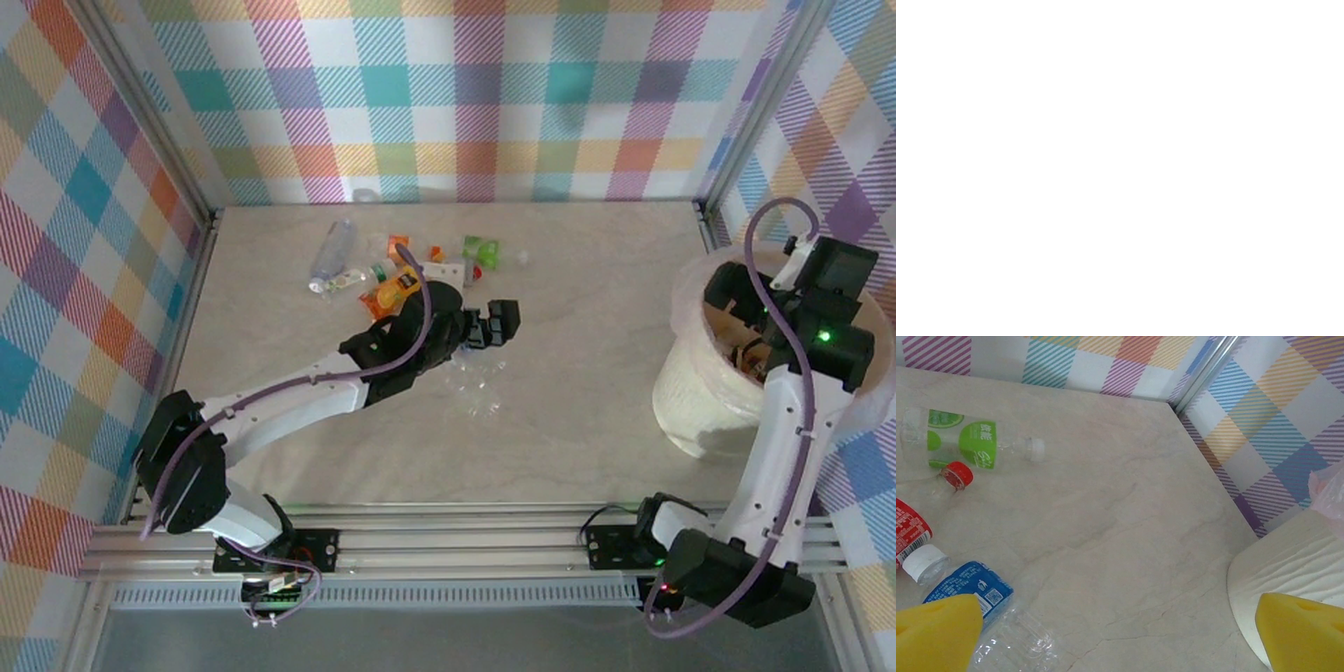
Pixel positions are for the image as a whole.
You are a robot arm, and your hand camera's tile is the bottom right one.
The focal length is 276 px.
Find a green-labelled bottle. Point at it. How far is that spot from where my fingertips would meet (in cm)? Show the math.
Where the fingertips would meet: at (1118, 608), depth ≈ 9.3 cm
Green-labelled bottle: at (967, 441), depth ≈ 31.9 cm
Forward = object depth - fingertip depth = 31.9 - 9.3 = 22.6 cm
Right of the fingertips ≈ -17.5 cm
Down from the fingertips ≈ -10.9 cm
Distance = √(forward² + right² + down²) = √(22.6² + (-17.5)² + (-10.9)²) = 30.6 cm
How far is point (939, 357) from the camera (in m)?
0.42
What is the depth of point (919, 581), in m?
0.24
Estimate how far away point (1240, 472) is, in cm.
65.3
